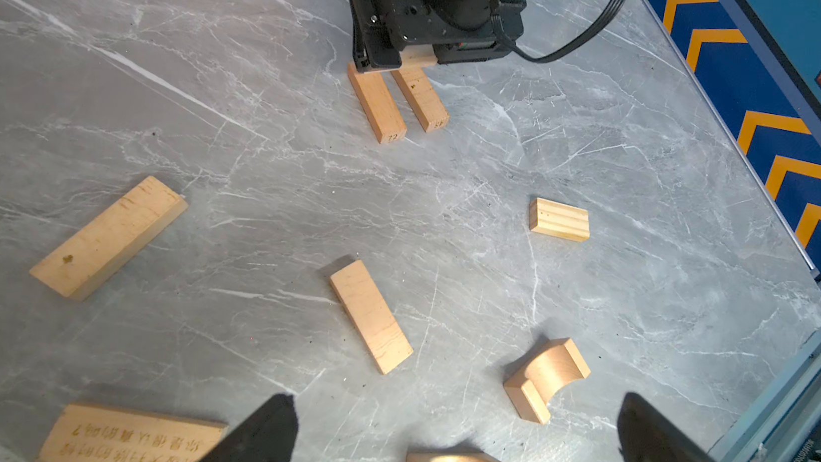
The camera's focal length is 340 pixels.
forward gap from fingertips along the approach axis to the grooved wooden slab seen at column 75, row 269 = 10.2 cm.
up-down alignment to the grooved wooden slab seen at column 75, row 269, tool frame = Down 2.3 cm.
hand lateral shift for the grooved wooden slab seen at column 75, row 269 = Left 21.8 cm.
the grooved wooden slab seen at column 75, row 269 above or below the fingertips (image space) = Above.
